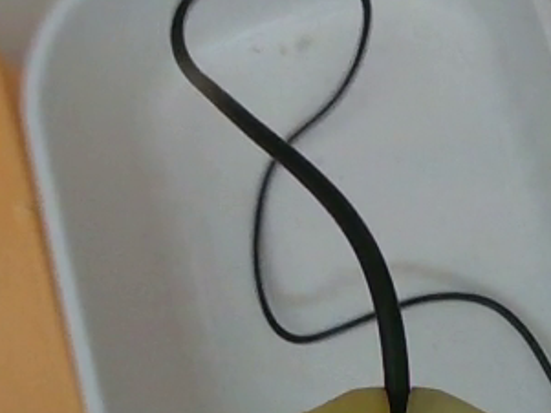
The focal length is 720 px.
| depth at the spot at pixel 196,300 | 28 cm |
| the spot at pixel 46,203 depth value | 23 cm |
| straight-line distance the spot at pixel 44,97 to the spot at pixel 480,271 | 16 cm |
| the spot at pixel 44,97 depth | 24 cm |
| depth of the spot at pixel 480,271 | 25 cm |
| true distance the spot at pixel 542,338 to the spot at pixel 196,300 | 13 cm |
